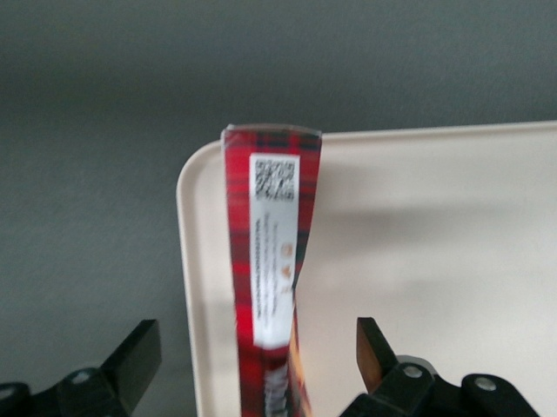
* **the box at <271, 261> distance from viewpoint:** 13.2 cm
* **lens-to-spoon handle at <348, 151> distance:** not in view
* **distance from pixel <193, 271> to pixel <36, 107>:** 14.8 cm
